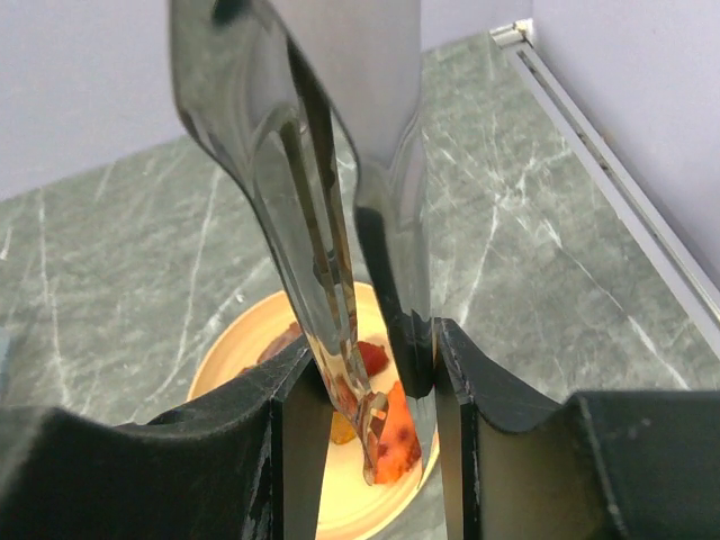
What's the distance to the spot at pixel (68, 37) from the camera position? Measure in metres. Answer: 0.504 m from the camera.
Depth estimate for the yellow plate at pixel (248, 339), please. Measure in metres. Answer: The yellow plate at pixel (248, 339) sits about 0.413 m away.
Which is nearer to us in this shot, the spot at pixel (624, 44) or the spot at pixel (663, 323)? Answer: The closer one is the spot at pixel (663, 323).
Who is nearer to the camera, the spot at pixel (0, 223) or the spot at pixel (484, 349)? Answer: The spot at pixel (484, 349) is closer.
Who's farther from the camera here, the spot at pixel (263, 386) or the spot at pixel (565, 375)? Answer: The spot at pixel (565, 375) is the farther one.
